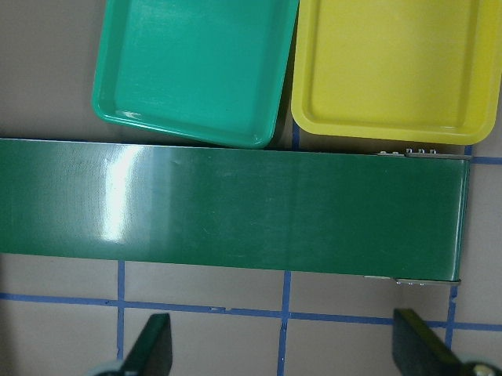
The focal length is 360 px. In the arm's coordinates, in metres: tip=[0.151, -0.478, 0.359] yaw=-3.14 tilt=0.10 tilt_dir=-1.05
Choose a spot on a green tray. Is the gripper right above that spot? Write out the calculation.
Green tray: pixel (192, 68)
Where the gripper would land: (275, 229)
Offset right in the picture ~ -0.111 m
Offset up in the picture ~ 0.220 m
Picture right, in the arm's axes = (cos(yaw), sin(yaw)) = (cos(-3.14), sin(-3.14)) = (-1.000, -0.002)
Picture up, in the arm's axes = (-sin(yaw), cos(yaw)) = (0.002, -1.000)
Move = offset right * picture right + offset up * picture up = -0.111 * (-1.000, -0.002) + 0.220 * (0.002, -1.000) = (0.111, -0.220) m
Target = tip + move = (0.151, -0.478) + (0.111, -0.220) = (0.262, -0.698) m
Distance to move = sqrt(0.111**2 + (-0.220)**2) = 0.246 m
Lined up (within 0.02 m)? 0.246 >= 0.02, so no
